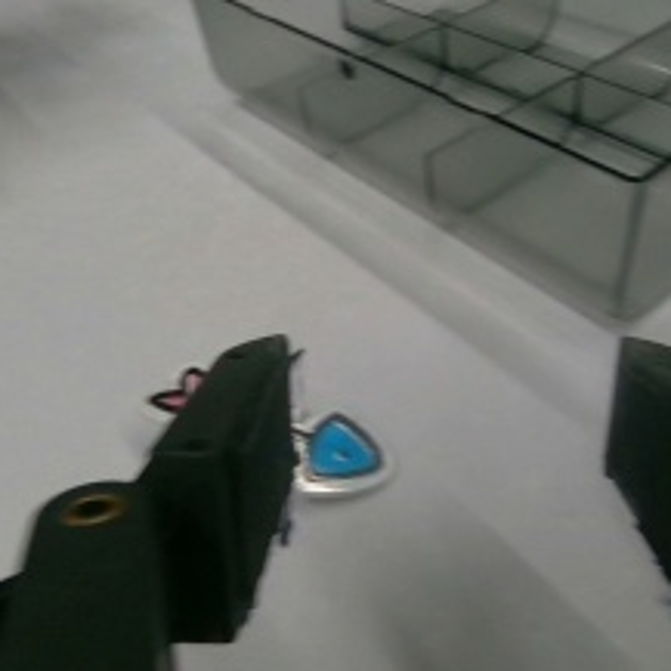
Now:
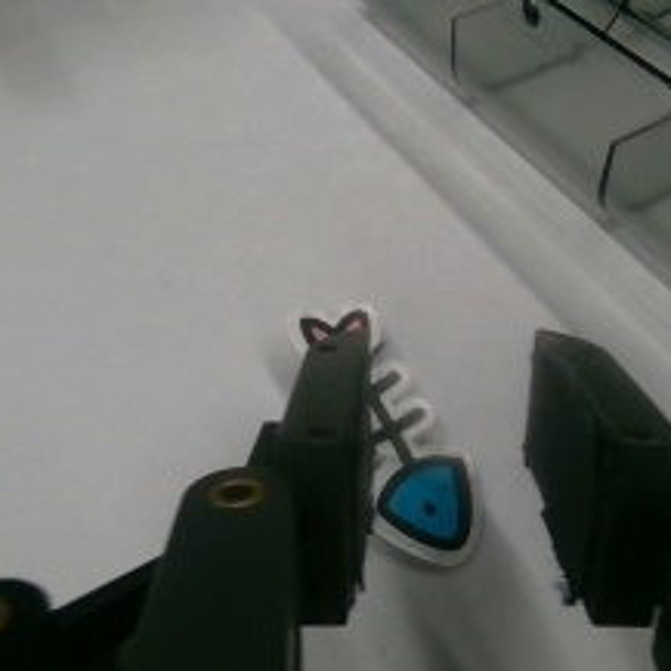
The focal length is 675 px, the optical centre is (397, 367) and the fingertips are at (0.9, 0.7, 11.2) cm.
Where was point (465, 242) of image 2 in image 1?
[332, 257]
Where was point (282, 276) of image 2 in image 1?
[184, 306]
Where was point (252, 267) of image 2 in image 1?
[157, 303]
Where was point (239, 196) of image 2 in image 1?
[142, 252]
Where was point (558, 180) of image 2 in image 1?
[404, 201]
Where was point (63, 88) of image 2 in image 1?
out of view
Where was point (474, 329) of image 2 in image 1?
[345, 320]
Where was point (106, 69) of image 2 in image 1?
[27, 171]
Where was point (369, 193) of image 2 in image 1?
[250, 234]
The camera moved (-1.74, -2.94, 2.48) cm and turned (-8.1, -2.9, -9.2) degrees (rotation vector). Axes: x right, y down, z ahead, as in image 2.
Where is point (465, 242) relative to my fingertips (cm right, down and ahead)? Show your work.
Same point in image 1: (332, 257)
Lens distortion: small
Corrected for the turn = (332, 257) rotated by (8.1, 2.9, 9.2) degrees = (391, 150)
Parallax in y = 150 - 242 = -92 px
Pixels from centre = 150 - 367 = -217 px
Depth = (focal length * move down - pixels from centre * move ahead) / parallax = (675 * (-2.94) - (-217) * 2.48) / (-92) = (-1984.5 - (-538.16)) / (-92) = -1446.34 / (-92) = 15.7 cm
Right of the camera = (x - centre x) * depth / focal length = (465 - 397) * 15.7 / 675 = 1.6 cm
Down from the camera = (y - centre y) * depth / focal length = (242 - 367) * 15.7 / 675 = -2.9 cm
From the fingertips = (right, down, depth) - fingertips = (1.6, -2.9, 15.7) - (0.9, 0.7, 11.2) = (0.7, -3.6, 4.5) cm
Between the fingers? no
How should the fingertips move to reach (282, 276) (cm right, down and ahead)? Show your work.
Same point in image 1: (184, 306)
Lens distortion: small
Corrected for the turn = (184, 306) rotated by (8.1, 2.9, 9.2) degrees = (236, 179)
Parallax in y = 179 - 276 = -97 px
Pixels from centre = 179 - 367 = -188 px
Depth = (focal length * move down - pixels from centre * move ahead) / parallax = (675 * (-2.94) - (-188) * 2.48) / (-97) = (-1984.5 - (-466.24)) / (-97) = -1518.26 / (-97) = 15.7 cm
Right of the camera = (x - centre x) * depth / focal length = (282 - 397) * 15.7 / 675 = -2.7 cm
Down from the camera = (y - centre y) * depth / focal length = (276 - 367) * 15.7 / 675 = -2.1 cm
From the fingertips = (right, down, depth) - fingertips = (-2.7, -2.1, 15.7) - (0.9, 0.7, 11.2) = (-3.6, -2.8, 4.5) cm
Between the fingers? no
